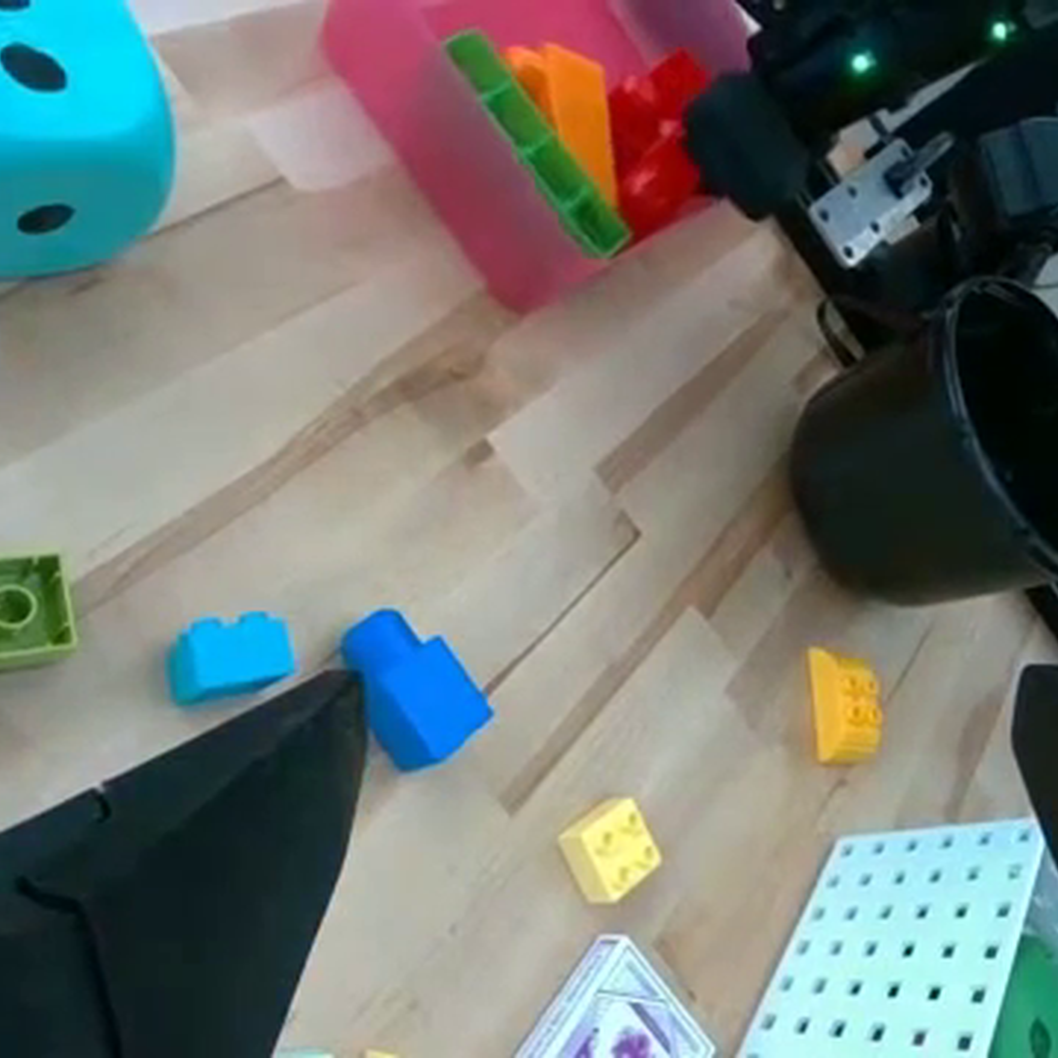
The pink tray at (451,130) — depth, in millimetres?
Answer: 432 mm.
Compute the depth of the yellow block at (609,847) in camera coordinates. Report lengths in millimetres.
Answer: 395 mm.
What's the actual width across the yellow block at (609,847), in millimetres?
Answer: 36 mm.
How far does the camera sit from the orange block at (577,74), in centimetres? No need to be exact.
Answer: 51 cm.
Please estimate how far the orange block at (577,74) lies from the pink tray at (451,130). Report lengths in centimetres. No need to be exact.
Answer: 12 cm.
